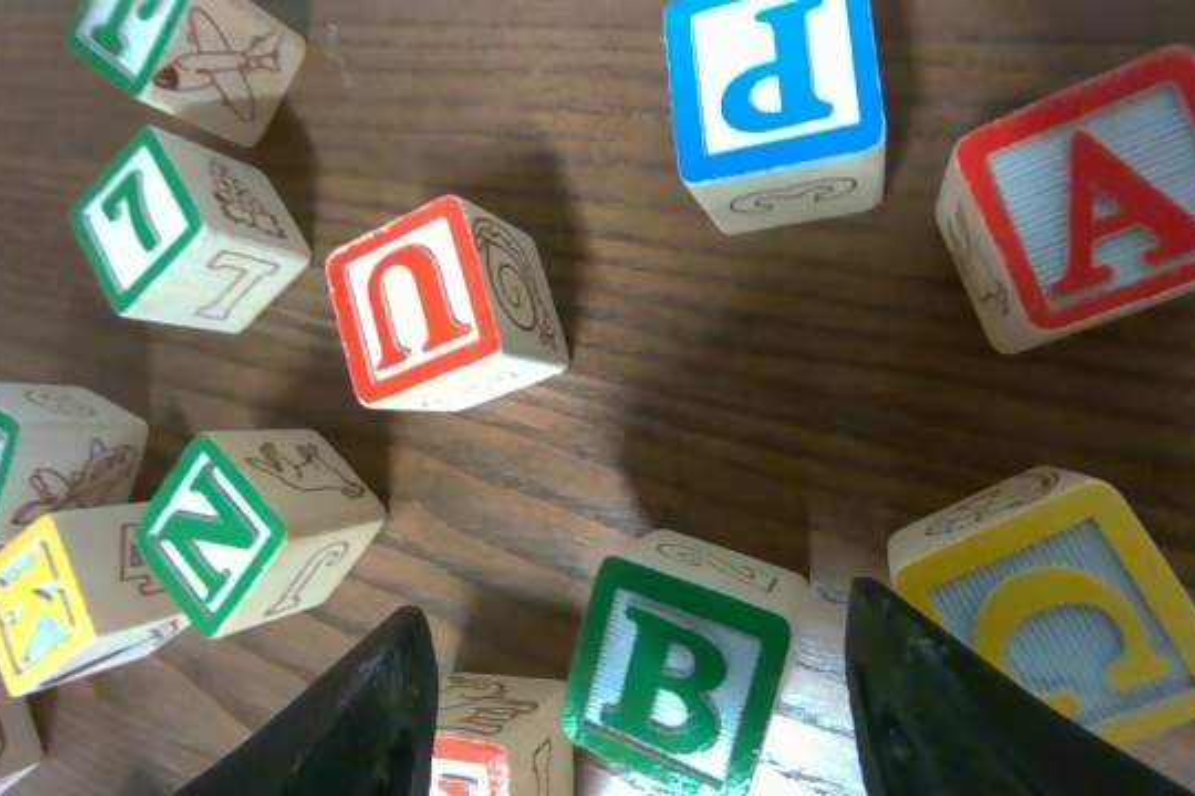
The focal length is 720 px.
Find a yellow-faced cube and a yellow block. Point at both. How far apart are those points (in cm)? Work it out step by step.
Yellow-faced cube: at (80, 615), depth ≈ 14.7 cm
Yellow block: at (27, 584), depth ≈ 15.3 cm
Difference across the image ≈ 1.6 cm
Depth difference = 15.3 − 14.7 = 0.6 cm
Distance = √(difference across the image² + depth difference²) = √(1.6² + 0.6²) = 1.7 cm
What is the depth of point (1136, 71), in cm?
9.0
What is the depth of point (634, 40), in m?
0.145
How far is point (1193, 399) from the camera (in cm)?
11.1
